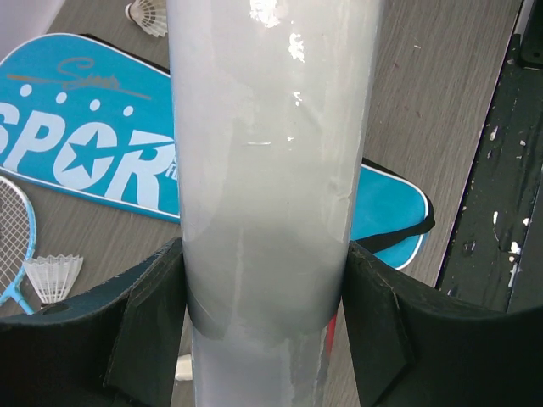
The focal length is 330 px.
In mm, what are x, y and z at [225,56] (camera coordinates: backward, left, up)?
(-80, 11, 36)

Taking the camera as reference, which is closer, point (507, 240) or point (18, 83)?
point (507, 240)

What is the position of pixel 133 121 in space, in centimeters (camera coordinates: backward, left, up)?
(-46.0, 19.3, 11.6)

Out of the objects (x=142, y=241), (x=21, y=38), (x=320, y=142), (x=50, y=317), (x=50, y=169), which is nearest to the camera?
(x=50, y=317)

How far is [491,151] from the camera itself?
1.168ft

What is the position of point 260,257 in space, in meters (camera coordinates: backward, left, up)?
(-0.097, 0.004, -0.015)

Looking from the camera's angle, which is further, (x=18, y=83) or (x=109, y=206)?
(x=18, y=83)

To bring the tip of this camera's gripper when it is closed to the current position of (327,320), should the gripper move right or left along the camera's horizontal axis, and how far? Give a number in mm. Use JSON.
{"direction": "right", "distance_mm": 23}

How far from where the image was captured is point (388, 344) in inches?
3.38

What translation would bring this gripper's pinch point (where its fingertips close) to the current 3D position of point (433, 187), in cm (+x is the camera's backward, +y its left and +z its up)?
(-21.1, -17.9, 3.7)

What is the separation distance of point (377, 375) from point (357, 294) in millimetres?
26

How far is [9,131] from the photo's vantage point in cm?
50.5

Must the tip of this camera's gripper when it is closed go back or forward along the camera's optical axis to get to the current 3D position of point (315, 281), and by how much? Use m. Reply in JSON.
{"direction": "back", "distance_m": 0.045}

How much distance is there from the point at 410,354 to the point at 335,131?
0.056m

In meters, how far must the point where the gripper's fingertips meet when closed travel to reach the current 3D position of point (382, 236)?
0.218

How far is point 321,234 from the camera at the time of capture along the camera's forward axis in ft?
0.325

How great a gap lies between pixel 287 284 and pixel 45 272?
39.6 cm

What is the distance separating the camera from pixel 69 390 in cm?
6.1

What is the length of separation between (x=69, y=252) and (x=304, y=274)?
0.441m

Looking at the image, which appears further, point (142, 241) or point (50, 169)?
point (50, 169)

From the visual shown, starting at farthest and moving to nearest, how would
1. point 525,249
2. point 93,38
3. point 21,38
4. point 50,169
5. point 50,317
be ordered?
1. point 21,38
2. point 93,38
3. point 50,169
4. point 525,249
5. point 50,317

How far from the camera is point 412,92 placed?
0.395 meters

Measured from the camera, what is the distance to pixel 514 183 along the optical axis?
0.341 metres

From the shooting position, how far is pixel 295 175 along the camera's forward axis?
0.089 metres

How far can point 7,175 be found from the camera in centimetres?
49.9

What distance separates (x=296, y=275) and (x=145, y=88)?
1.474 feet
